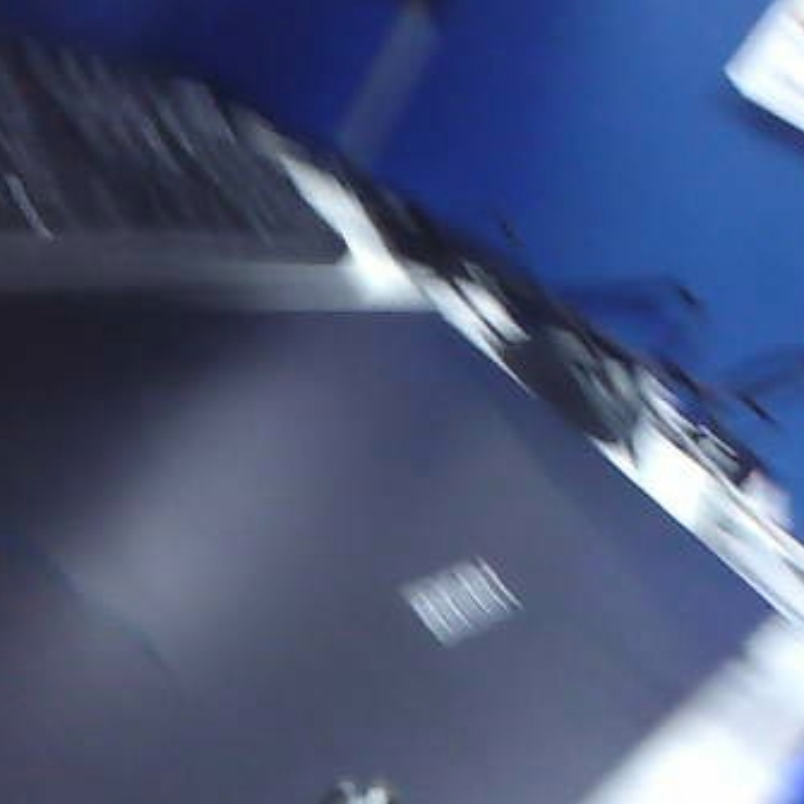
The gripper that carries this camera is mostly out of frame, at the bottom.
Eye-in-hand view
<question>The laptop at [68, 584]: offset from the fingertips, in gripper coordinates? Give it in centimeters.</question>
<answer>Move 8.5 cm left, 8.9 cm down and 13.3 cm forward.</answer>
